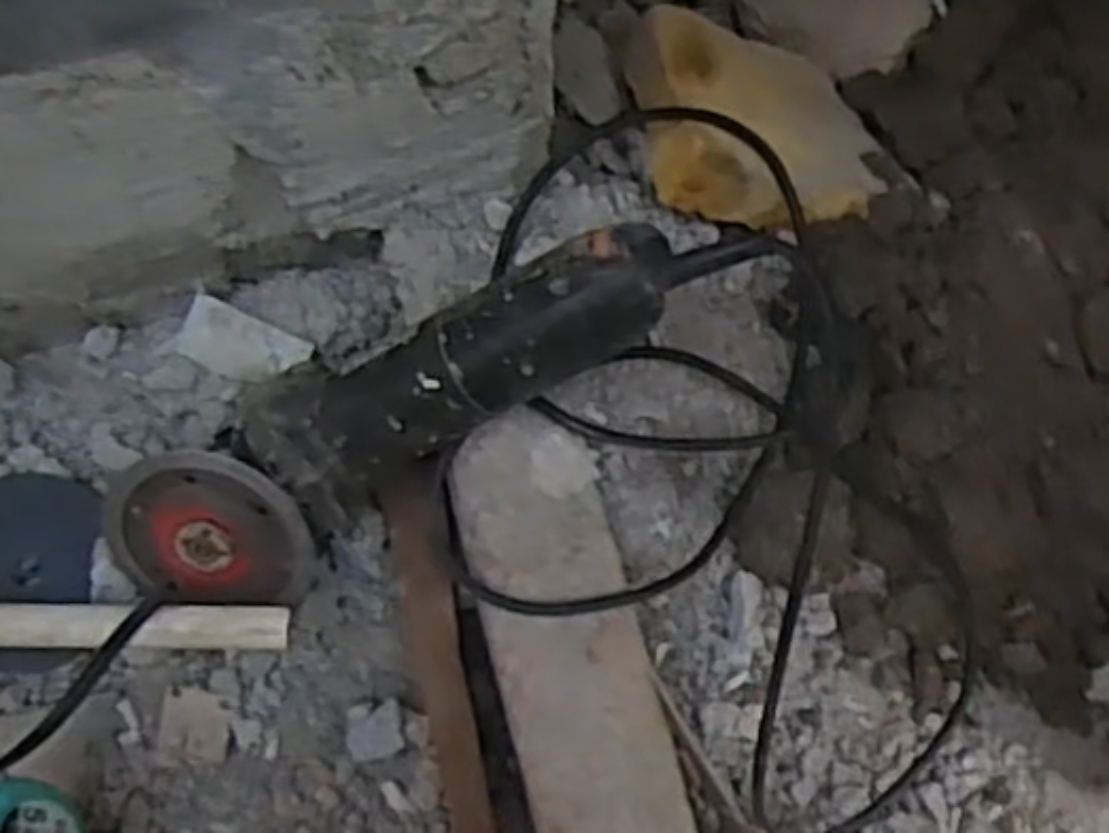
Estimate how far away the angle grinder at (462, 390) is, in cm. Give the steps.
Endpoints: (306, 522), (761, 235)
Real size ≈ 25.0 cm
Size in the image = sqrt((761 - 306)^2 + (522 - 235)^2) = 538 px
Focal length ≈ 1300 px
Distance = focal length * real size / size in the image = 1300 * 25.0 / 538 = 60.4 cm
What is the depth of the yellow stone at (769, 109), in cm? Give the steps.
Endpoints: (626, 79), (885, 189)
Real size ≈ 15.4 cm
Size in the image = sqrt((885 - 626)^2 + (189 - 79)^2) = 281 px
Distance = focal length * real size / size in the image = 1300 * 15.4 / 281 = 71.2 cm
